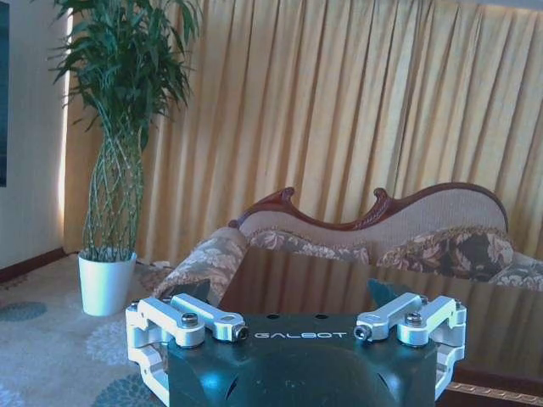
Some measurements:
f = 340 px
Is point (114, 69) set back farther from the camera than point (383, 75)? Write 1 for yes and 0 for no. 0
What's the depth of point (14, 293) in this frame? approx. 2.08 metres
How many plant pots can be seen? One
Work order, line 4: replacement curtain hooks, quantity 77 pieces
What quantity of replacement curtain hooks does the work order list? The work order lists 77 pieces.
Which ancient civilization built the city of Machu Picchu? The Inca
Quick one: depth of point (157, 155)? approx. 2.59 metres
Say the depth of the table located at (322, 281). approx. 0.74 metres
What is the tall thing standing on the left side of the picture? A potted plant
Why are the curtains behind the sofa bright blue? The curtains aren't bright blue; they are a yellowish beige.
